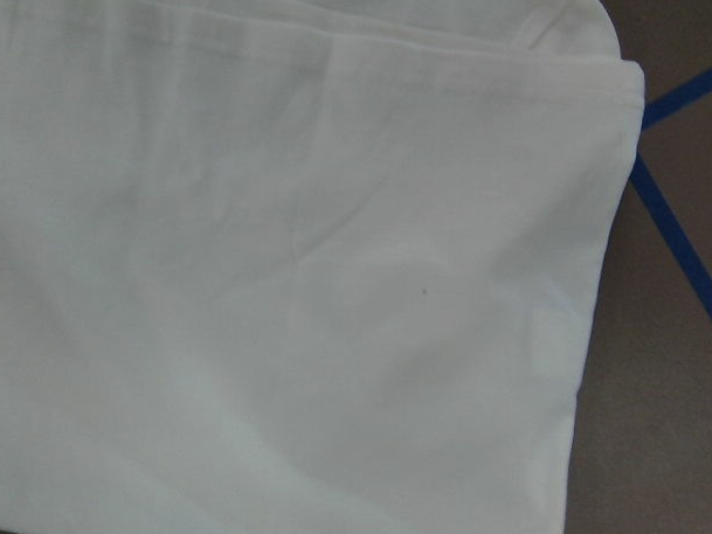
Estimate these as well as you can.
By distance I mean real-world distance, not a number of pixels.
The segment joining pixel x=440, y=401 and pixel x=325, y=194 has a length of 0.12 m.
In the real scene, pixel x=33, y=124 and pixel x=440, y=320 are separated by 0.23 m, point to point.
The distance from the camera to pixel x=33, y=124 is 0.27 m.
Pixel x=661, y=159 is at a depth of 0.27 m.
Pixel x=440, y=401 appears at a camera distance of 0.27 m.
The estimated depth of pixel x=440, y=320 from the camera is 0.26 m.
